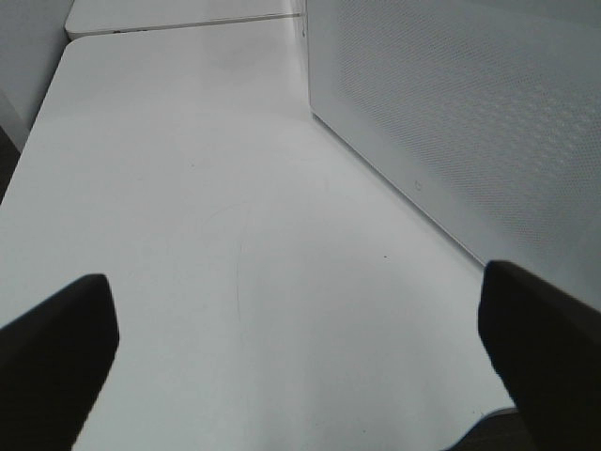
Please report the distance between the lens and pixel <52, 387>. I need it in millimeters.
92 millimeters
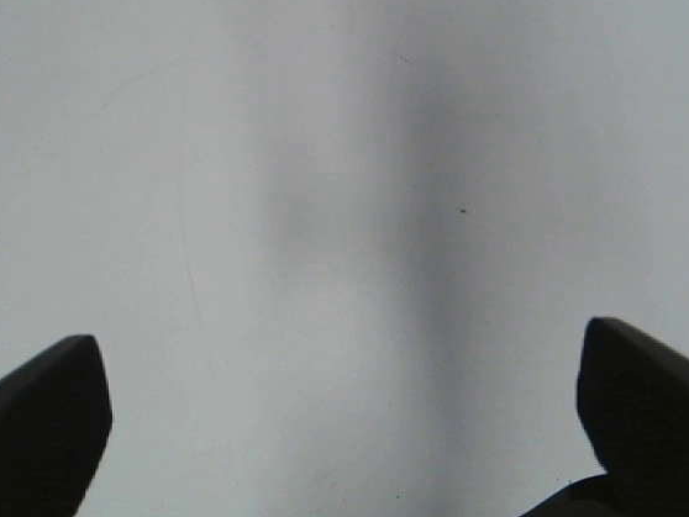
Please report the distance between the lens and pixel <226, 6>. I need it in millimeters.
250 millimeters
